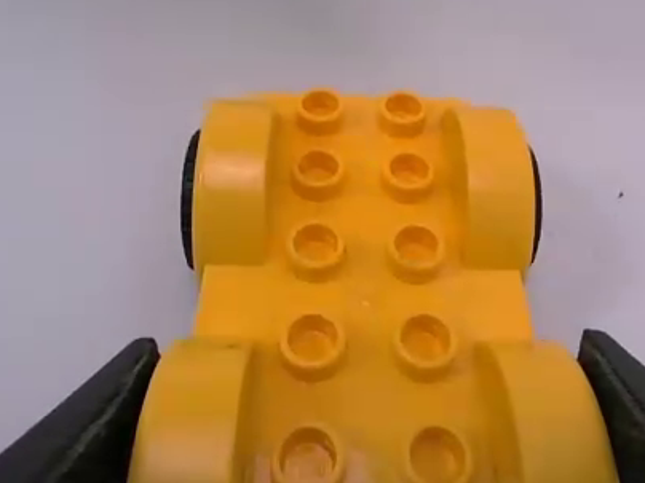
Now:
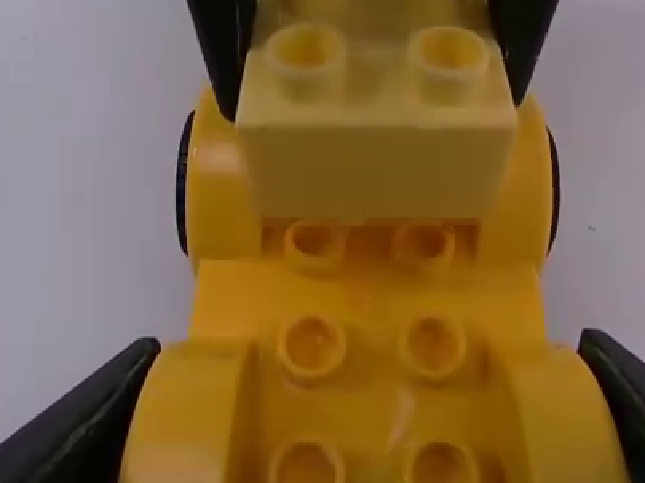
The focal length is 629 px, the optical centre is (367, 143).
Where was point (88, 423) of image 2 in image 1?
on the gripper
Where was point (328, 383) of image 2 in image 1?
moved
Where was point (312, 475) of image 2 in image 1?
moved
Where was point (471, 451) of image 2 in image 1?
moved
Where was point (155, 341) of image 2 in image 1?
on the gripper
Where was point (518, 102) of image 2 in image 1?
moved
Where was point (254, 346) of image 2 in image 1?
moved
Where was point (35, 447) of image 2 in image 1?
on the gripper
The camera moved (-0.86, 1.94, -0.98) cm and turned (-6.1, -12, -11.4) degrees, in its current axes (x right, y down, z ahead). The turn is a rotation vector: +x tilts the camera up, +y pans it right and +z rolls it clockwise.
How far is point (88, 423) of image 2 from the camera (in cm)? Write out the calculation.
Match in image 1: it moves with the camera, so can't triangulate
Depth ≈ 7.0 cm
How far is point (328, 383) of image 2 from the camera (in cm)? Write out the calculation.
Match in image 1: it moved, so can't triangulate
Depth ≈ 8.6 cm
